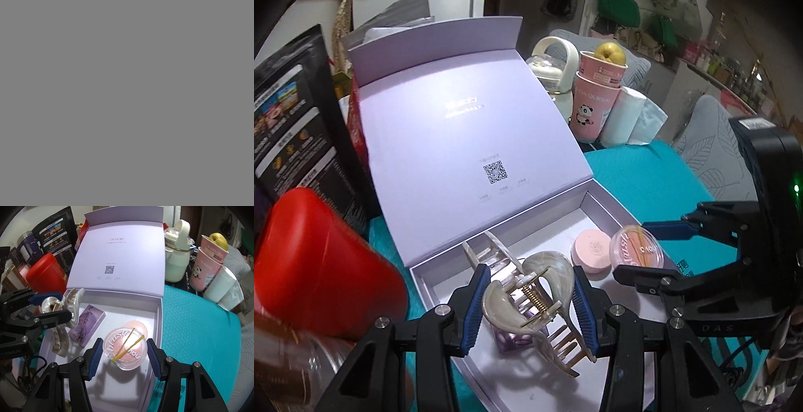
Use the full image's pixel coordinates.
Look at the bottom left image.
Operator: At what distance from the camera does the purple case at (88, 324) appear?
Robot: Close to 20.2 centimetres.
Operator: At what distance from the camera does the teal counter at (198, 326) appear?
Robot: Close to 18.7 centimetres.
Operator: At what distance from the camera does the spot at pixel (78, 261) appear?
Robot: Close to 20.2 centimetres.
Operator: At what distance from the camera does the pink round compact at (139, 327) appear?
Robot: Close to 18.3 centimetres.
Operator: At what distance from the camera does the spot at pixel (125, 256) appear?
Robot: Close to 18.0 centimetres.
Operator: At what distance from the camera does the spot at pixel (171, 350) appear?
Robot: Close to 17.7 centimetres.
